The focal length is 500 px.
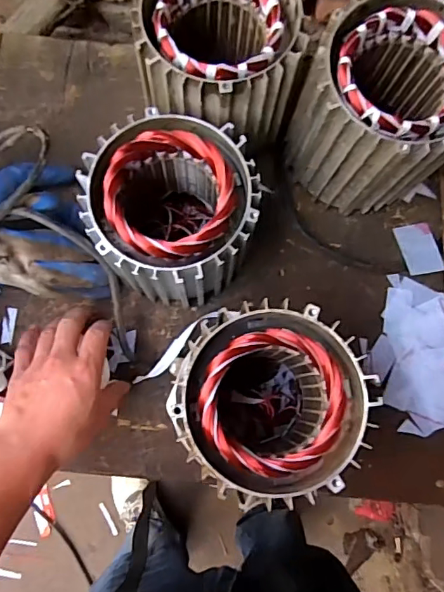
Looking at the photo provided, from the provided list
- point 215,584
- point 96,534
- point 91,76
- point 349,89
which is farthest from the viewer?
point 96,534

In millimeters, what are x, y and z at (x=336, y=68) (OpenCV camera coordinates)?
(89, -178, 397)

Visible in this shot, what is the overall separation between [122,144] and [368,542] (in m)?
1.143

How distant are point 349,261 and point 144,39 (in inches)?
11.19

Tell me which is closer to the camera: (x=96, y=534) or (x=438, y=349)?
(x=438, y=349)

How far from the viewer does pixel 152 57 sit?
391 mm

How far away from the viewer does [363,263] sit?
0.526m

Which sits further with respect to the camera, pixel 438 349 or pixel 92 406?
pixel 438 349

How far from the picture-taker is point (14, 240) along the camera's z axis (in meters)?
0.435

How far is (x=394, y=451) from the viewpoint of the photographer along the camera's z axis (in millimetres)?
496

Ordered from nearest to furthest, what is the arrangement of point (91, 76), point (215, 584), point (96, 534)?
point (215, 584) → point (91, 76) → point (96, 534)

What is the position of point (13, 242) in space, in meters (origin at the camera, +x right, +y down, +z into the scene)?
(-0.183, -0.047, 0.436)

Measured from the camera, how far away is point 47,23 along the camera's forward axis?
25.62 inches

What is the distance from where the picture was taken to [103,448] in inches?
18.97

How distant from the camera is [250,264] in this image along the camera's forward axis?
1.735ft

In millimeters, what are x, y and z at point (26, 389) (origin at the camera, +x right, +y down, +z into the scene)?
(-158, 76, 397)

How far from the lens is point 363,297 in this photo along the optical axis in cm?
52.0

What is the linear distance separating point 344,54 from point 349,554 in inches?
45.08

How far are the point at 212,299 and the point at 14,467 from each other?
245 mm

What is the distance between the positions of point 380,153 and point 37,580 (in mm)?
1220

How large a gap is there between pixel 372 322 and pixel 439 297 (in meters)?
0.074

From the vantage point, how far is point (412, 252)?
1.698ft
